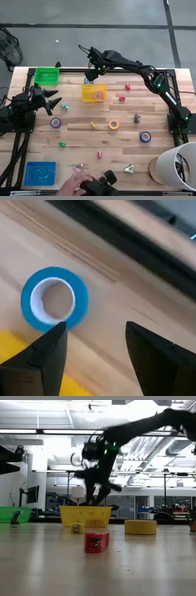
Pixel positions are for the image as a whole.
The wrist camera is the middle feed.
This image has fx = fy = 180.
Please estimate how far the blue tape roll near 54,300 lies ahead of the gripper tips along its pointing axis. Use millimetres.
About 73 mm.
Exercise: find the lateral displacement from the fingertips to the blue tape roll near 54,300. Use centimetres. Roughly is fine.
Left 4 cm.
